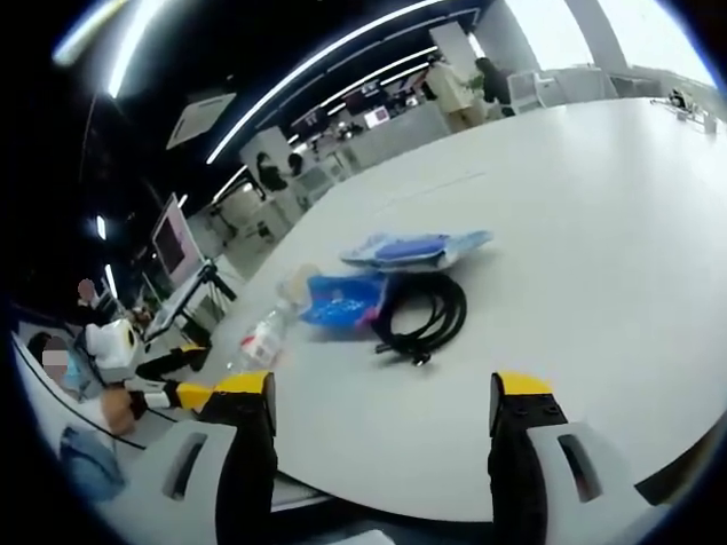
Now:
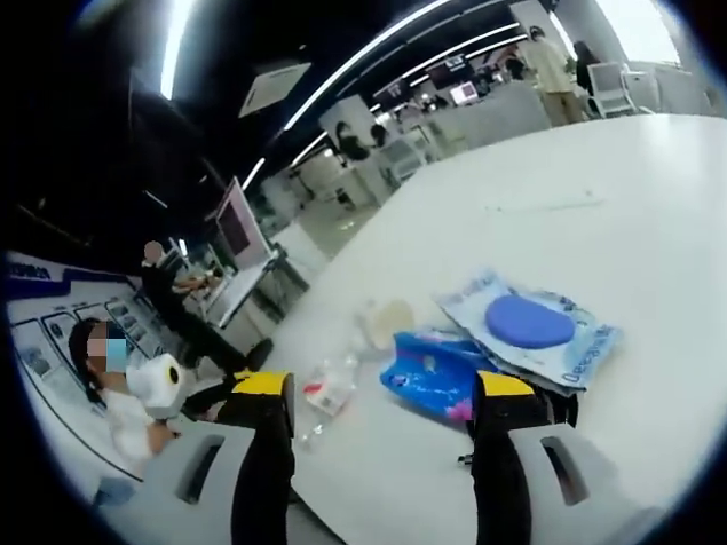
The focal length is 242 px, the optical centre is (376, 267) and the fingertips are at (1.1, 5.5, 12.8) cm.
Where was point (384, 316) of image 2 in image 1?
[300, 274]
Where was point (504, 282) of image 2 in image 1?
[393, 237]
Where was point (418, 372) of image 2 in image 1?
[330, 304]
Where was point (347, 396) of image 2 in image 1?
[278, 349]
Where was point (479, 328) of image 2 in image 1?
[369, 258]
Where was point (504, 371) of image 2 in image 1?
[390, 274]
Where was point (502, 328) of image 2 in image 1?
[387, 253]
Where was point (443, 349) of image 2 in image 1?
[347, 281]
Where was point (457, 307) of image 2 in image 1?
[355, 255]
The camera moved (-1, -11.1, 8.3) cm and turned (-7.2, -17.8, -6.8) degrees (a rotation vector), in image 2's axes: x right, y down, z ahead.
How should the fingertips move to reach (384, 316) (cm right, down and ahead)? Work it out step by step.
In image 1: (300, 274)
Lens distortion: small
Without the rotation = (300, 274) rotated by (7.2, 17.8, 6.8) degrees = (379, 239)
Shift in y = 239 - 316 = -77 px
Pixels from centre = 239 - 267 = -28 px
Depth = (focal length × move down - pixels from centre × move ahead) / shift = (242 × (-11.1) - (-28) × 8.3) / (-77) = (-2686.2 - (-232.4)) / (-77) = -2453.8 / (-77) = 31.9 cm
Right of the camera ≈ 1.0 cm
Down from the camera ≈ 6.7 cm
From the fingertips = (right, down, depth) - fingertips = (1.0, 6.7, 31.9) - (1.1, 5.5, 12.8) = (-0.1, 1.2, 19.1) cm
Between the fingers? no
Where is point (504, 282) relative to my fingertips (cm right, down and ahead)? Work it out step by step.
In image 1: (393, 237)
Lens distortion: small
Without the rotation = (393, 237) rotated by (7.2, 17.8, 6.8) degrees = (480, 209)
Shift in y = 209 - 282 = -73 px
Pixels from centre = 209 - 267 = -58 px
Depth = (focal length × move down - pixels from centre × move ahead) / shift = (242 × (-11.1) - (-58) × 8.3) / (-73) = (-2686.2 - (-481.4)) / (-73) = -2204.8 / (-73) = 30.2 cm
Right of the camera ≈ 17.6 cm
Down from the camera ≈ 2.1 cm
From the fingertips = (right, down, depth) - fingertips = (17.6, 2.1, 30.2) - (1.1, 5.5, 12.8) = (16.5, -3.4, 17.4) cm
Between the fingers? no
